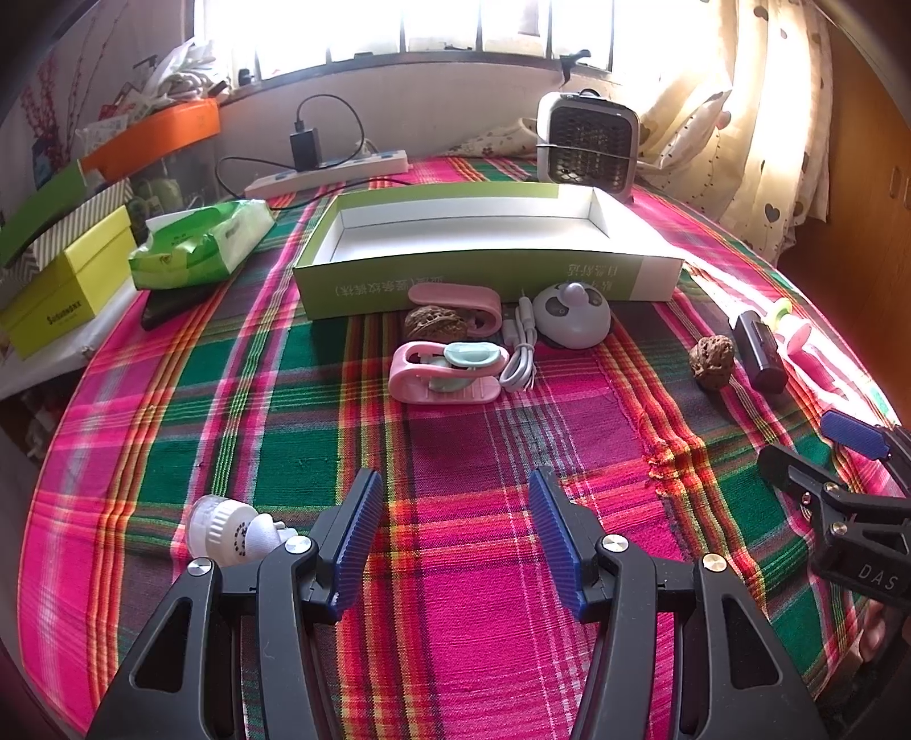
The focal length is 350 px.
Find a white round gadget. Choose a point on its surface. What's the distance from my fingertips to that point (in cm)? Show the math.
Where the fingertips would meet: at (454, 478), depth: about 13.1 cm
White round gadget: at (570, 312), depth: about 17.1 cm
Ahead = object depth - fingertip depth = 17.1 - 13.1 = 4.0 cm
Right of the fingertips: about 6.0 cm
Down from the fingertips: about -7.3 cm
Distance = sqrt(ahead^2 + right^2 + down^2) = sqrt(4.0^2 + 6.0^2 + (-7.3)^2) = 10.3 cm
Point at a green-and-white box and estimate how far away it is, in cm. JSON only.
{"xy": [507, 237], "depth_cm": 26.3}
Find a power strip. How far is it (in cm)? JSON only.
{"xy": [387, 163], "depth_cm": 42.5}
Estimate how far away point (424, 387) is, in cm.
14.5
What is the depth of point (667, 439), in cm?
13.6
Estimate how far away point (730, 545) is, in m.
0.10
